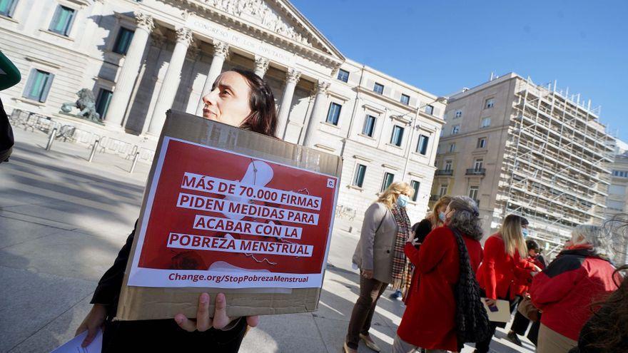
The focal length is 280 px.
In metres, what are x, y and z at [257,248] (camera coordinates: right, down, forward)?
(-0.21, 0.27, 1.06)

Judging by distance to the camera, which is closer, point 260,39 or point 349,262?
point 349,262

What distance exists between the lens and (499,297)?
387 centimetres

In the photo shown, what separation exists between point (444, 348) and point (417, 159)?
2923cm

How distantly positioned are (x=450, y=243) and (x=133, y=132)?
26.5 metres

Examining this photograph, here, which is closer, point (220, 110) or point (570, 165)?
point (220, 110)

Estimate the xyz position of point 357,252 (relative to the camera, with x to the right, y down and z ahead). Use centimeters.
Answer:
(52, 93, 343)

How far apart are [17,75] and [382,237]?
3.09 m

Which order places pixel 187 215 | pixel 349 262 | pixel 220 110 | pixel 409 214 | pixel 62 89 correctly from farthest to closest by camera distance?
pixel 409 214
pixel 62 89
pixel 349 262
pixel 220 110
pixel 187 215

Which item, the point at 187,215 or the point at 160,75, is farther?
the point at 160,75

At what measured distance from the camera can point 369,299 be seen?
305 centimetres

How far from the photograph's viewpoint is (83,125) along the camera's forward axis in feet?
59.1

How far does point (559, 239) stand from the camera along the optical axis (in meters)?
32.6

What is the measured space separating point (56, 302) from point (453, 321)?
336 centimetres

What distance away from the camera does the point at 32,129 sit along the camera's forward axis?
1680 centimetres

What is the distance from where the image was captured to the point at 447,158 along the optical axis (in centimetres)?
3922

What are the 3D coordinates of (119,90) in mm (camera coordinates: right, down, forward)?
(-13447, -5971, 19516)

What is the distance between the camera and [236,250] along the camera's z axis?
40.1 inches

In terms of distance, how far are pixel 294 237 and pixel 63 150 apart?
15.7 m

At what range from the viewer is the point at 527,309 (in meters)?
3.13

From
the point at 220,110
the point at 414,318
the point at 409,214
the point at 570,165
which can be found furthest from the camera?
the point at 570,165

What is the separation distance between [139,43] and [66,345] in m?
24.6

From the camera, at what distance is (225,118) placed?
130cm
